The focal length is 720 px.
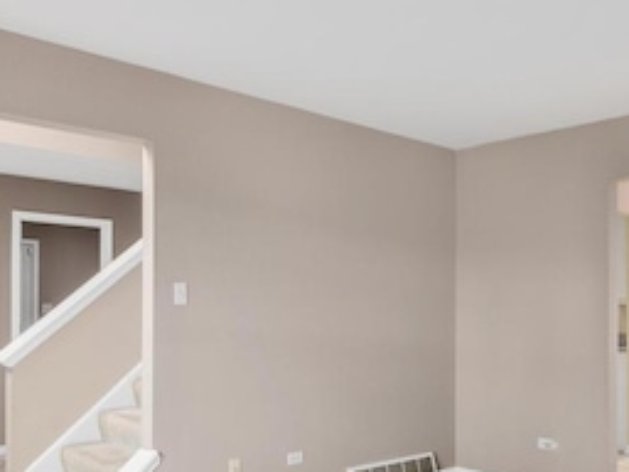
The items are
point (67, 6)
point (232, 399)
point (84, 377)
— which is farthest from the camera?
point (84, 377)

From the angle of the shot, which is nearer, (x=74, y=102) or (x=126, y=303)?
(x=74, y=102)

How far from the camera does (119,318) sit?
5.44 metres

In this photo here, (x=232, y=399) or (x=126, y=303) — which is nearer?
(x=232, y=399)

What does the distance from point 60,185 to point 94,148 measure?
208 centimetres

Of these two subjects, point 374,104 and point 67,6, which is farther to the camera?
point 374,104

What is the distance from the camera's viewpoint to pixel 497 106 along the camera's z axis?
473 cm

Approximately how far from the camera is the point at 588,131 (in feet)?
16.4

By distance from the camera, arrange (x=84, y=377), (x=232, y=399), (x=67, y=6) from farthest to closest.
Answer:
(x=84, y=377) > (x=232, y=399) > (x=67, y=6)

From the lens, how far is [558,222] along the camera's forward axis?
5092mm

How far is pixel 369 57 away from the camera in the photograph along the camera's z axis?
3.95 metres

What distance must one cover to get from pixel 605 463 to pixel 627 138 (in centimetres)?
220

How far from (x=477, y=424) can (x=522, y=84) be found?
105 inches

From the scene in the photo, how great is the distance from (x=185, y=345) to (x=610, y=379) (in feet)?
9.23

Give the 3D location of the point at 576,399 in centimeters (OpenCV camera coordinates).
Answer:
(185, 116, 483)

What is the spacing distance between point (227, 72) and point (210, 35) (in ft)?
1.79

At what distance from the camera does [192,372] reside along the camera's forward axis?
417 centimetres

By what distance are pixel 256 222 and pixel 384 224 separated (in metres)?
1.15

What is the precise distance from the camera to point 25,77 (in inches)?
147

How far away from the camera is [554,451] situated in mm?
4948

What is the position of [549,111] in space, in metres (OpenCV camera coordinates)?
(1.59, -0.81, 4.80)

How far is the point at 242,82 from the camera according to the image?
4.41m

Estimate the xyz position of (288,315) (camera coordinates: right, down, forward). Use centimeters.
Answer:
(-15, 53, 466)
